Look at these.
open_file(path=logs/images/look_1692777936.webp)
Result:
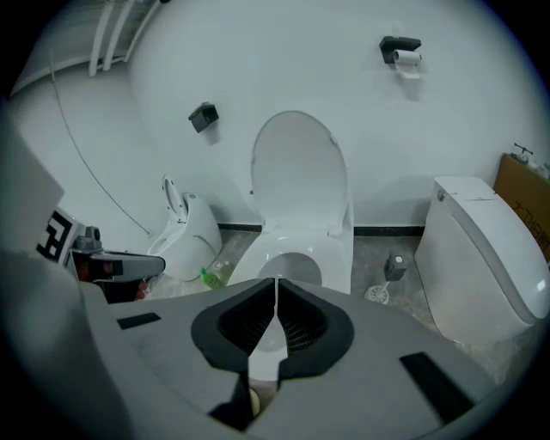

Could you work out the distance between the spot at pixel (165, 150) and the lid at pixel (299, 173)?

Roughly 59.5 inches in a straight line.

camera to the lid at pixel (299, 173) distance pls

Roughly 16.8 inches.

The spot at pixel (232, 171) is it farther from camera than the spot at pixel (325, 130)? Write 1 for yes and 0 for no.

1

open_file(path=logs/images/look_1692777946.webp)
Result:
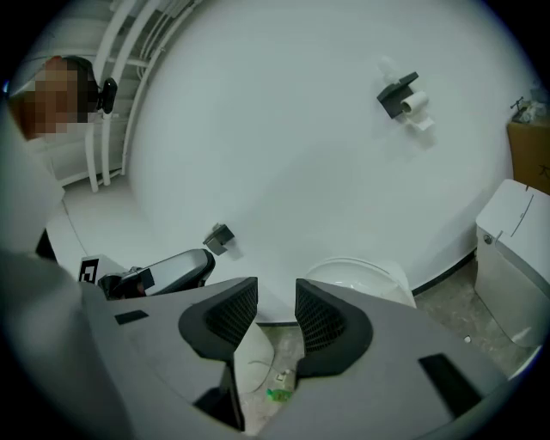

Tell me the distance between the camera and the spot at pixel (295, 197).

Looks like 22.5 inches.

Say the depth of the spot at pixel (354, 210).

The depth is 19.9 inches.

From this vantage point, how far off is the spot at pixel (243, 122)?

Depth: 19.7 inches.

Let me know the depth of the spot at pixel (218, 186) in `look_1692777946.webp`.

Roughly 26.7 inches.

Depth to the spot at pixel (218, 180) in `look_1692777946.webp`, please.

That's 26.1 inches.

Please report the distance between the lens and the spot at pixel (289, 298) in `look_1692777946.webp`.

Estimated at 33.8 inches.

